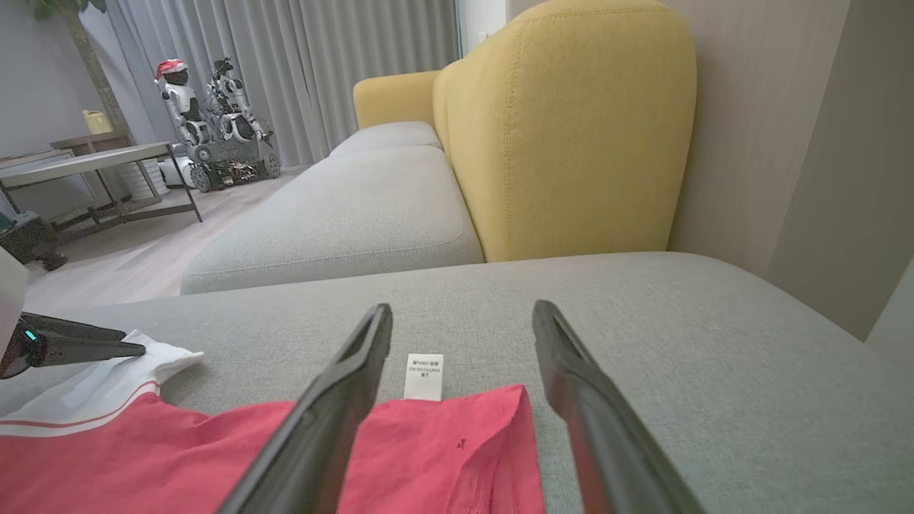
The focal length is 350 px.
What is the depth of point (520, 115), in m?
0.48
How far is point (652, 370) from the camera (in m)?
0.26
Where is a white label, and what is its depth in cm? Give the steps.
Pixel: (423, 375)
Opposite edges: (422, 399), (425, 354)
Size in pixels = √((425 − 422)² + (399 − 354)²) = 45 px
Real size ≈ 3.0 cm
Distance = focal length × real size ÷ size in pixels = 350 × 3.0 ÷ 45 = 23.3 cm
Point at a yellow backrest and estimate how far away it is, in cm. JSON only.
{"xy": [570, 128], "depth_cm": 48.7}
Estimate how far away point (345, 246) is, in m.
0.62
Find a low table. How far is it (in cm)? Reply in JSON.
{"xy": [93, 160], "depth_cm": 164.7}
